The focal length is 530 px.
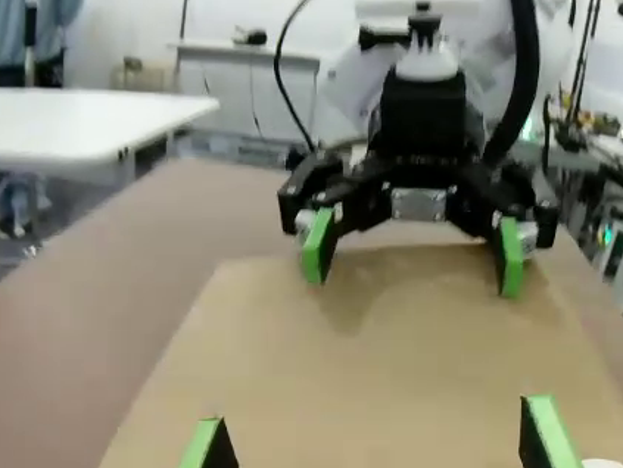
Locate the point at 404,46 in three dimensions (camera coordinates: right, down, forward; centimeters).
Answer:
(5.8, -12.2, 32.8)

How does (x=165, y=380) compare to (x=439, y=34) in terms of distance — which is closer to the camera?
(x=165, y=380)

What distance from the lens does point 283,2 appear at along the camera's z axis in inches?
141.24

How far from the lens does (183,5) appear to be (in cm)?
363.9

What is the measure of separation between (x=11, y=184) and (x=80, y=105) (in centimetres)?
151.3

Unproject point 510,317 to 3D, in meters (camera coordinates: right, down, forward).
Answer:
(0.089, 0.037, 0.227)

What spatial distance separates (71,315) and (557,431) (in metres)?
0.377

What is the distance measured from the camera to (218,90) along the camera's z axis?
3621 mm

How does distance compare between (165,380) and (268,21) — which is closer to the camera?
(165,380)

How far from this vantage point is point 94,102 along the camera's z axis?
116.4 cm

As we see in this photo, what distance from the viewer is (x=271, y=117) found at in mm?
3657

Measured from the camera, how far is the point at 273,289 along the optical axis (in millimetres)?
279

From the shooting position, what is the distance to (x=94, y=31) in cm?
375.9

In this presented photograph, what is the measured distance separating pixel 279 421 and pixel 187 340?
7.6cm

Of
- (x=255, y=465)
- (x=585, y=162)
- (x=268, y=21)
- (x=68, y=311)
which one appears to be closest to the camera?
(x=255, y=465)

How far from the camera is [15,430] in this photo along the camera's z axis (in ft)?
0.898

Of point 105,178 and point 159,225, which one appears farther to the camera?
point 105,178

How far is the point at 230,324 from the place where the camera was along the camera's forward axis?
9.90 inches

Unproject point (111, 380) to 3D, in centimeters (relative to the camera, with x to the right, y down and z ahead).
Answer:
(-13.5, 9.5, 33.1)

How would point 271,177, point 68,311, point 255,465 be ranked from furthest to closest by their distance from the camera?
point 271,177, point 68,311, point 255,465

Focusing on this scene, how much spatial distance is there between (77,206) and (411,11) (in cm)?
261.8

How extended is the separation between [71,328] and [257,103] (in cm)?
341.5

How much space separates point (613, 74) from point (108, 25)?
3.476 meters
